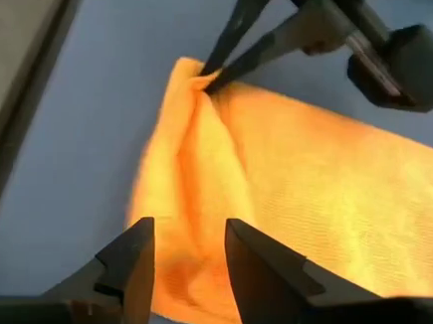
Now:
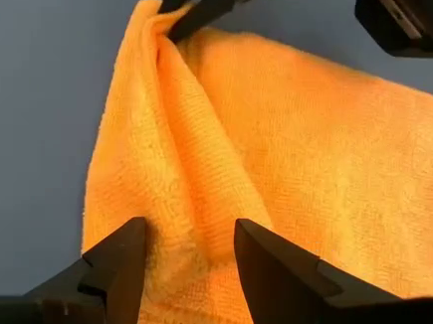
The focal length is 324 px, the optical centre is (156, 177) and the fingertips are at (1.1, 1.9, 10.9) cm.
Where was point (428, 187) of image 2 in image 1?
[417, 215]
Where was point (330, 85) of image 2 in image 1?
[335, 132]
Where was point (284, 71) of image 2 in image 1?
[296, 120]
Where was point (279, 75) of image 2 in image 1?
[291, 122]
